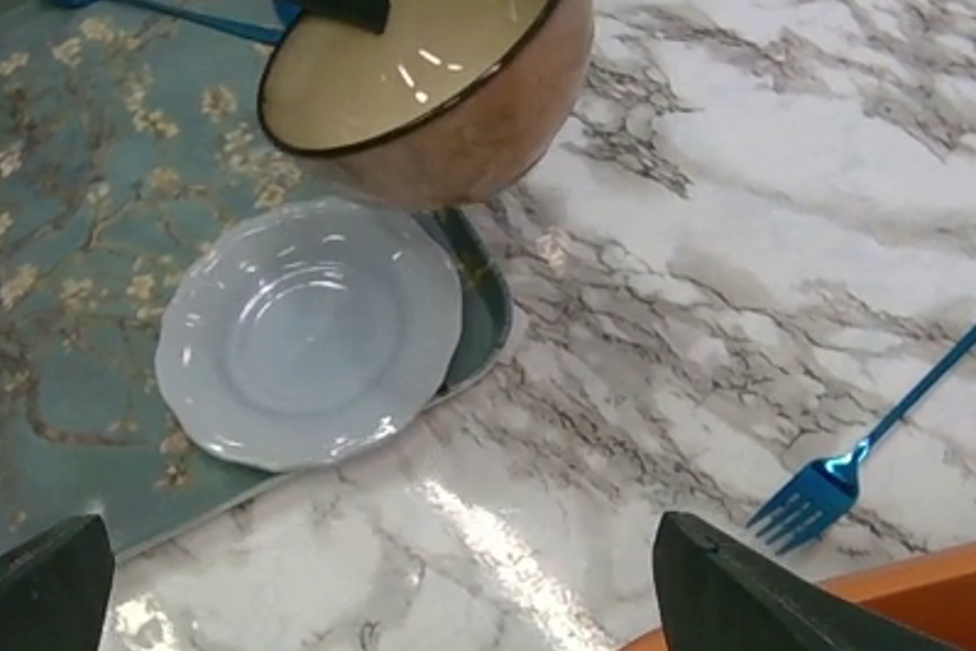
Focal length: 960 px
- In the real world, how wide is the pale plate at <309, 334>?
- 150mm
- In terms of distance to the camera, which is greater: the blue fork or the pale plate at <309, 334>?
- the pale plate
- Give an estimate of the distance between the blue fork at <820, 493> and the pale plate at <309, 334>.
- 240mm
